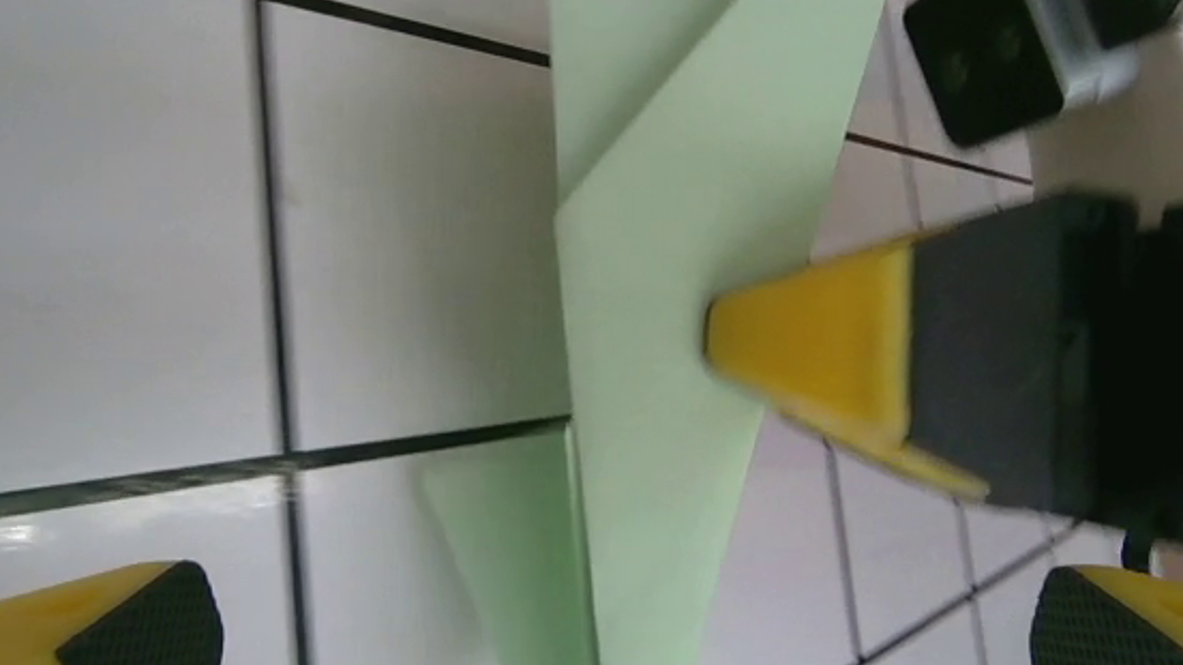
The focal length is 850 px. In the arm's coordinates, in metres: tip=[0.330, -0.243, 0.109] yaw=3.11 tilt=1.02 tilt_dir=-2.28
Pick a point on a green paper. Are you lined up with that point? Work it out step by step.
Green paper: pixel (706, 198)
Where the gripper would land if lowered straight down: (249, 568)
Error right in the image ≈ 0.053 m
Error up in the image ≈ 0.071 m
Image right, in the arm's axes = (cos(yaw), sin(yaw)) = (cos(3.11), sin(3.11)) = (-1.000, 0.032)
Image up, in the arm's axes = (-sin(yaw), cos(yaw)) = (-0.032, -1.000)
Move = error right × image right + error up × image up = 0.053 × (-1.000, 0.032) + 0.071 × (-0.032, -1.000) = (-0.055, -0.069) m
New position = tip + move = (0.330, -0.243) + (-0.055, -0.069) = (0.275, -0.312) m
Length of the move = √((-0.055)² + (-0.069)²) = 0.088 m
Lined up (within 0.02 m)? 0.088 ≥ 0.02, so no
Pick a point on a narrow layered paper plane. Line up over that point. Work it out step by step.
Narrow layered paper plane: pixel (710, 58)
Where the gripper would land if lowered straight down: (249, 568)
Error right in the image ≈ 0.050 m
Error up in the image ≈ 0.099 m
Image right, in the arm's axes = (cos(yaw), sin(yaw)) = (cos(3.11), sin(3.11)) = (-1.000, 0.032)
Image up, in the arm's axes = (-sin(yaw), cos(yaw)) = (-0.032, -1.000)
Move = error right × image right + error up × image up = 0.050 × (-1.000, 0.032) + 0.099 × (-0.032, -1.000) = (-0.053, -0.097) m
New position = tip + move = (0.330, -0.243) + (-0.053, -0.097) = (0.277, -0.340) m
Length of the move = √((-0.053)² + (-0.097)²) = 0.111 m
Already lined up (within 0.02 m)? 0.111 ≥ 0.02, so no
